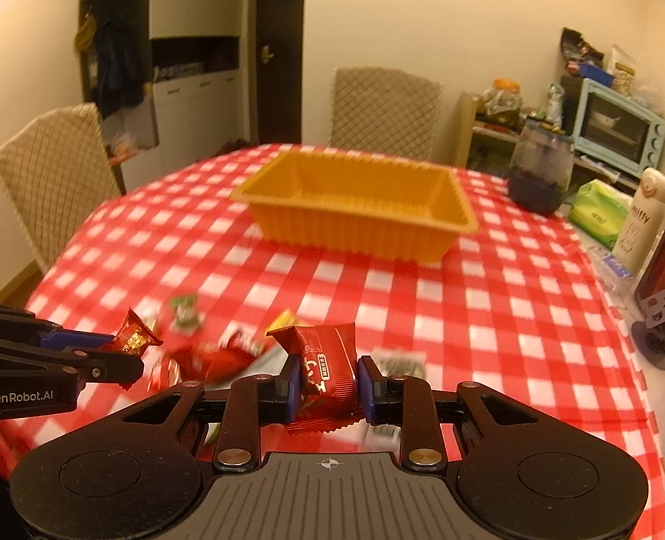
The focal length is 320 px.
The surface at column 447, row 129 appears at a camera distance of 131 cm.
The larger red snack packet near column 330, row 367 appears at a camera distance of 13 cm.
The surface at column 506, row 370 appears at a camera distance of 25 cm.
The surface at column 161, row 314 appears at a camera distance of 29 cm.
